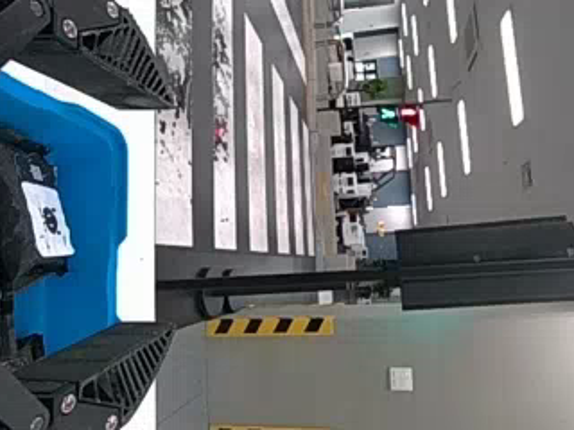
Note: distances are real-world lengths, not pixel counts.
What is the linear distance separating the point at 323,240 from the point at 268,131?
3141 millimetres

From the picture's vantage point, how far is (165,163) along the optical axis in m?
2.143

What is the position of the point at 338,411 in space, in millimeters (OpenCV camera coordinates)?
(295, 1123, 2204)

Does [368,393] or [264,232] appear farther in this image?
[264,232]

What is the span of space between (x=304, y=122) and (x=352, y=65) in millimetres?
2306

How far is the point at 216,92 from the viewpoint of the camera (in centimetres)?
292.4

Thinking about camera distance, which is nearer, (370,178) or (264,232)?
(264,232)

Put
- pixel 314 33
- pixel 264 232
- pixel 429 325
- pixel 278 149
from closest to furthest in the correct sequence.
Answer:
1. pixel 429 325
2. pixel 264 232
3. pixel 278 149
4. pixel 314 33

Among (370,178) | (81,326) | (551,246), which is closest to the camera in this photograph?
(81,326)

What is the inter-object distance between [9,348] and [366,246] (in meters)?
7.777

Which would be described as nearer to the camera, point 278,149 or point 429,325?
point 429,325

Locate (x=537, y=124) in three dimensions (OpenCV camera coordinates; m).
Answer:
(2.388, -0.866, 3.527)

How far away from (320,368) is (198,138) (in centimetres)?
161.7

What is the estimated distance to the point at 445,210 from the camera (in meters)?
6.482

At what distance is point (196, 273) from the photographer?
239.0 cm

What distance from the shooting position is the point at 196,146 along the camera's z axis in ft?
8.264

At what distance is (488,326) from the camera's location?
2.068 metres

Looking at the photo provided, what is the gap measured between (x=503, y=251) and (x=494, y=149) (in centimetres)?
359.8

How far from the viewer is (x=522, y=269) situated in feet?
4.696

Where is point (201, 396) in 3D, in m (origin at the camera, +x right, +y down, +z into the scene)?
(-0.497, 1.075, 2.332)

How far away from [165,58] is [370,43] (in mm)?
6639

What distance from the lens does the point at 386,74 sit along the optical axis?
304.76 inches

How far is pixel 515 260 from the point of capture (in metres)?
1.449
